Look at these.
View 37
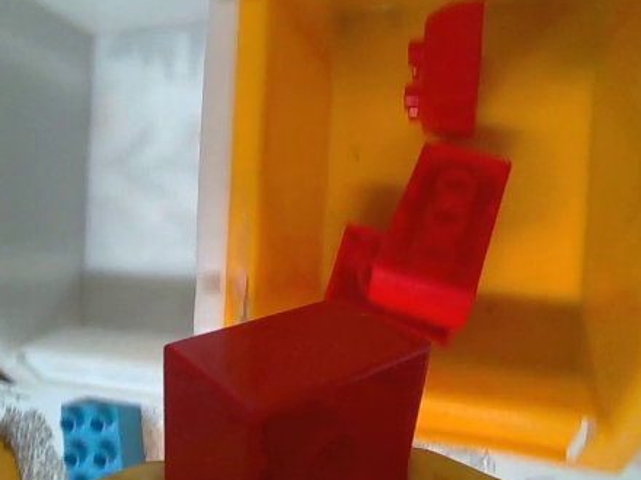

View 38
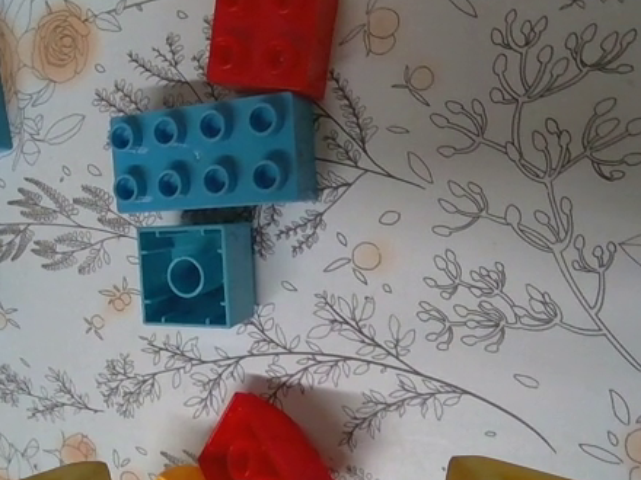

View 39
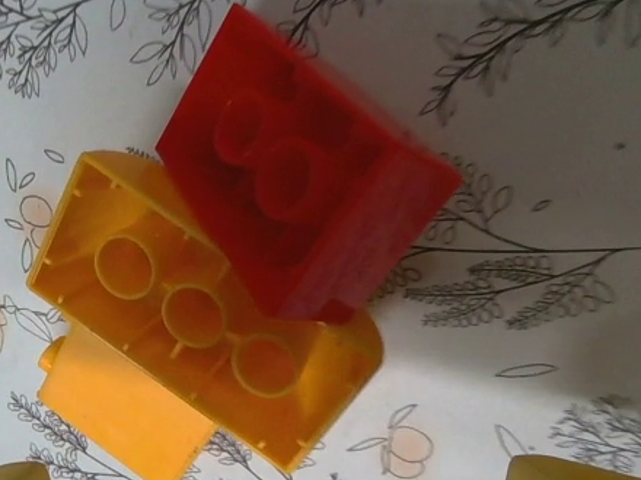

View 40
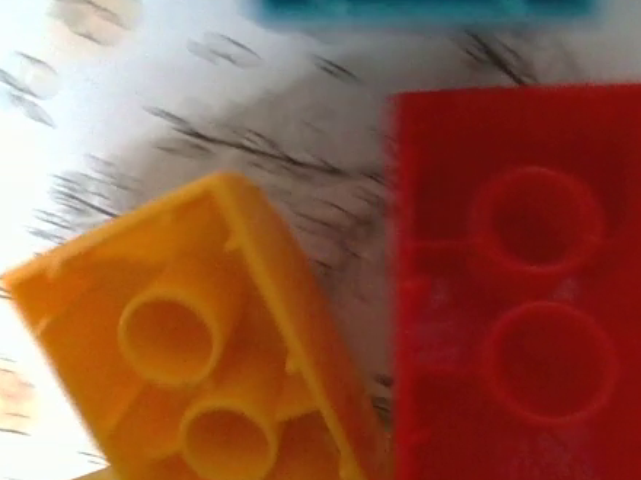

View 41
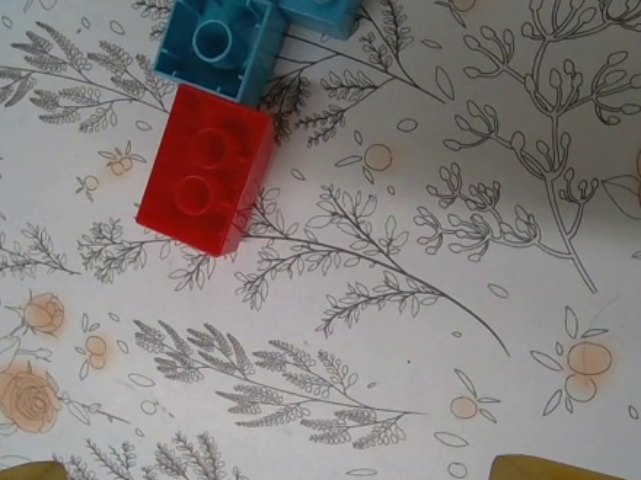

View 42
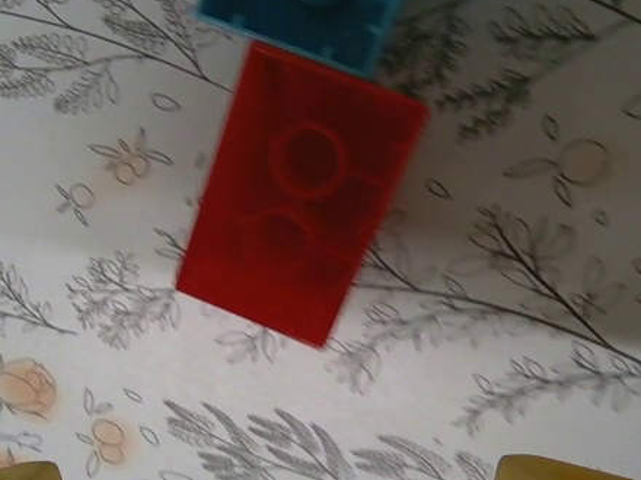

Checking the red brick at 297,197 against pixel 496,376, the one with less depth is the red brick at 297,197.
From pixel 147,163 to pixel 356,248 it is 5.5 centimeters.
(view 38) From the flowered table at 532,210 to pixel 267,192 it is 7.5 centimeters.
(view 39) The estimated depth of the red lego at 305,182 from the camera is 8.8 centimeters.
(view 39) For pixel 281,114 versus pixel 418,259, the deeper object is pixel 418,259.
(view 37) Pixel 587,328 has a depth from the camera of 20.5 centimeters.
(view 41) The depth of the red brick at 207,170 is 18.2 centimeters.
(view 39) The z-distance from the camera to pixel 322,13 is 10.6 centimeters.
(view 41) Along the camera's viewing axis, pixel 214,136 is 17.8 centimeters out.
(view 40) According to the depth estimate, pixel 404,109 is 6.9 centimeters from the camera.
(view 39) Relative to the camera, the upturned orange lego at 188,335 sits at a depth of 10.5 centimeters.
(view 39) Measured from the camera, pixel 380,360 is 9.7 centimeters away.
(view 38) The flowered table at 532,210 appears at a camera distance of 16.5 centimeters.
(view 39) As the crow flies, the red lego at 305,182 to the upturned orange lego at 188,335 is 3.9 centimeters.
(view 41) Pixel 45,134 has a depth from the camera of 21.5 centimeters.
